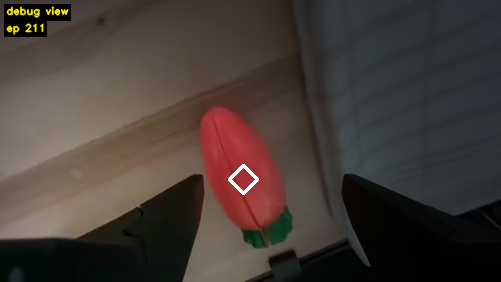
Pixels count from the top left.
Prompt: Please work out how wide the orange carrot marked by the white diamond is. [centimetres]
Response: 3.4 centimeters

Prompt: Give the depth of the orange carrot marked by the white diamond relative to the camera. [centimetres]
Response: 12.2 centimeters

